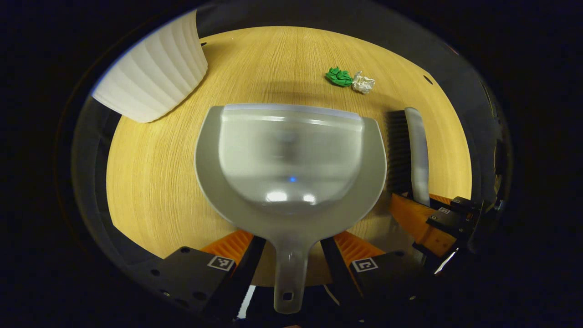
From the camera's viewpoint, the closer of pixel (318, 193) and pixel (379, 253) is pixel (379, 253).
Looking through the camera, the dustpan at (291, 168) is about six inches away.
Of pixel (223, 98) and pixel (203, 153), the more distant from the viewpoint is pixel (223, 98).
